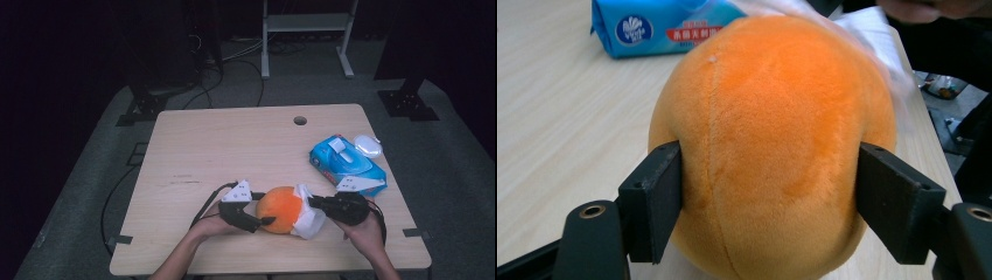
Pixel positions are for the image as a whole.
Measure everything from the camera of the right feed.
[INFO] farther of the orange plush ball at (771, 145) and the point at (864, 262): the point at (864, 262)
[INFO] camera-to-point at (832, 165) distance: 7.7 centimeters
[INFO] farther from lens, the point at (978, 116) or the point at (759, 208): the point at (978, 116)
